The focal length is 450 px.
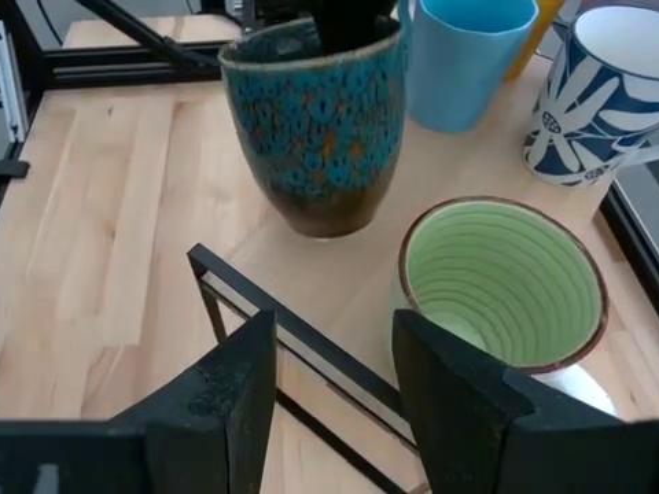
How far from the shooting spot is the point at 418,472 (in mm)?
383

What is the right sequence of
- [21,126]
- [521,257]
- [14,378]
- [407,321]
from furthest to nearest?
1. [21,126]
2. [14,378]
3. [521,257]
4. [407,321]

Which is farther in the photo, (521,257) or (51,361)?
(51,361)

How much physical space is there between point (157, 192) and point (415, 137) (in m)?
0.321

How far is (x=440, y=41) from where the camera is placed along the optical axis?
1.133 ft

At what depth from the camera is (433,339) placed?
8.9 cm

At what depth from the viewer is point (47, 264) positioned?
47.1 cm

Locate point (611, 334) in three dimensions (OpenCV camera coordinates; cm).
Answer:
(28.4, 8.8, 46.8)

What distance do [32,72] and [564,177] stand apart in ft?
2.254

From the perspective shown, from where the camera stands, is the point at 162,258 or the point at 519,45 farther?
the point at 162,258

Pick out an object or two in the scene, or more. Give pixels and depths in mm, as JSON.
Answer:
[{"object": "brown mug", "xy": [315, 124], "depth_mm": 208}]

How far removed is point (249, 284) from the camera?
0.893ft

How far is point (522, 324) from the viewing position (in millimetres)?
235

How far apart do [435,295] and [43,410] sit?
36.8cm

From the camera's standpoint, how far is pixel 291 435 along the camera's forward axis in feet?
1.288

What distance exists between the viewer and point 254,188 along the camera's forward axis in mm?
548

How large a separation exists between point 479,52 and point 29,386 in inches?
19.11

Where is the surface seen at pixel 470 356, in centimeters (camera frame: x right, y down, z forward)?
(2.5, 1.9, 8.1)
